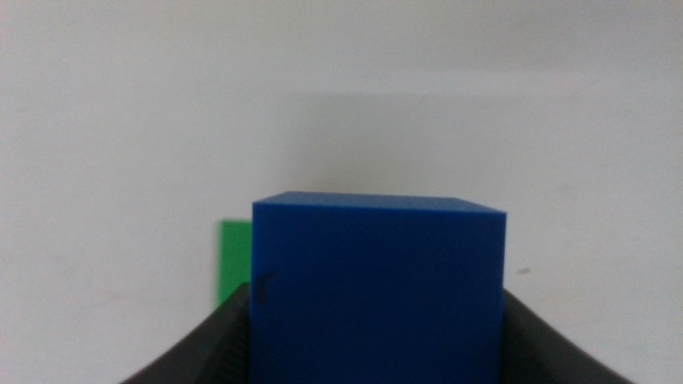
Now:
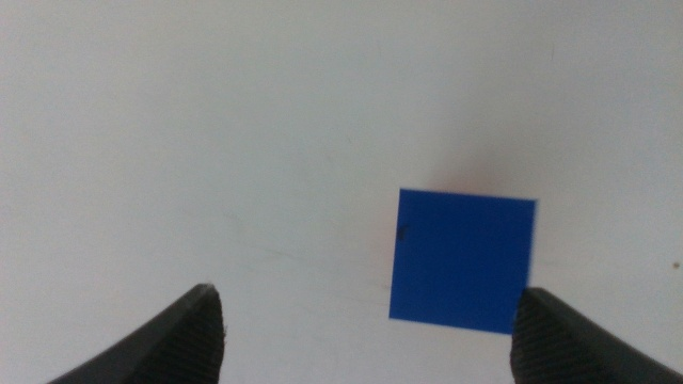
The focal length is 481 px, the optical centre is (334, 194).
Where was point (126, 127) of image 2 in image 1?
out of view
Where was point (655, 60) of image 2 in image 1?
[476, 79]
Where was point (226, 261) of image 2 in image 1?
[61, 304]
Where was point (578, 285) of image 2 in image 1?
hidden
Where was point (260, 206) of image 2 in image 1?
[98, 240]
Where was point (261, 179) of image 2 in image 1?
[99, 211]
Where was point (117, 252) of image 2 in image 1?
out of view
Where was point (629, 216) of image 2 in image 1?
hidden
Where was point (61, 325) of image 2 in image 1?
out of view
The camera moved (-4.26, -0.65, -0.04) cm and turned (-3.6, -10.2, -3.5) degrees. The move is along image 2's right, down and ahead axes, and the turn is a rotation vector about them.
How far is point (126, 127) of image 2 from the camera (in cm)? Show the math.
Match in image 1: out of view, so can't triangulate
Depth ≈ 34.7 cm
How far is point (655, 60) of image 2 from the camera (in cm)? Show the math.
Match in image 1: (476, 79)
Lens distortion: small
With the camera's turn undone = (476, 79) rotated by (3.6, 10.2, 3.5) degrees = (588, 49)
Disparity in x = 588 − 655 = -67 px
Pixels from centre = 588 − 334 = 254 px
Depth = (focal length × move right − pixels from centre × move ahead) / disparity = (481 × (-4.26) − 254 × (-0.04)) / (-67) = (-2049.06 − (-10.16)) / (-67) = -2038.9 / (-67) = 30.4 cm
